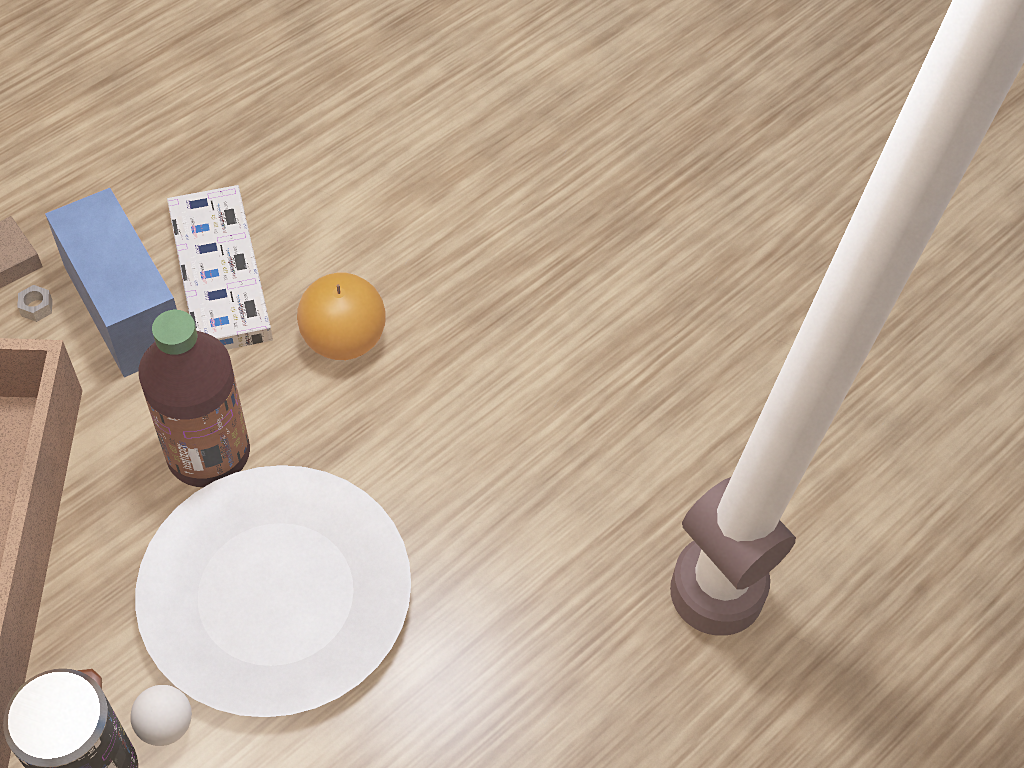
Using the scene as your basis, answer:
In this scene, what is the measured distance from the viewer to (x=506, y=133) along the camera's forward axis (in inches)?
55.20

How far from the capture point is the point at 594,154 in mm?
1392

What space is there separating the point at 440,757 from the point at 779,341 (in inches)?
18.28

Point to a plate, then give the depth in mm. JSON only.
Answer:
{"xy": [273, 591], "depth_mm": 1142}

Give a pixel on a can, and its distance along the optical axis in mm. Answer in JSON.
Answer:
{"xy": [65, 724], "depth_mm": 961}

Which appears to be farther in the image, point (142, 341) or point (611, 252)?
point (611, 252)

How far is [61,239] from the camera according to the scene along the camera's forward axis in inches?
48.25

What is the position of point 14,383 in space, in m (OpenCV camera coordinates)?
(-0.403, 0.000, 1.210)

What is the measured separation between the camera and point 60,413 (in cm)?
117.3

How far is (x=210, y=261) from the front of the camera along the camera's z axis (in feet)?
4.220

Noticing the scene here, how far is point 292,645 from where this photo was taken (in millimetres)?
1119

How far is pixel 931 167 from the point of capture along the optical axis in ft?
2.446

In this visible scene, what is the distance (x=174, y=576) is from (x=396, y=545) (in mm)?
170

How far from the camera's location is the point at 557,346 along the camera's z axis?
127.6 cm

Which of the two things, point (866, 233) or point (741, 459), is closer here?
point (866, 233)

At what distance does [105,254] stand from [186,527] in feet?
0.783

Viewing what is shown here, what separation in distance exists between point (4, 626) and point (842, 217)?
0.796 meters

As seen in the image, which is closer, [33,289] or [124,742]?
[124,742]

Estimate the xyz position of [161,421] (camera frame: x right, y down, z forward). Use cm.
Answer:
(-26.2, 2.8, 111.6)
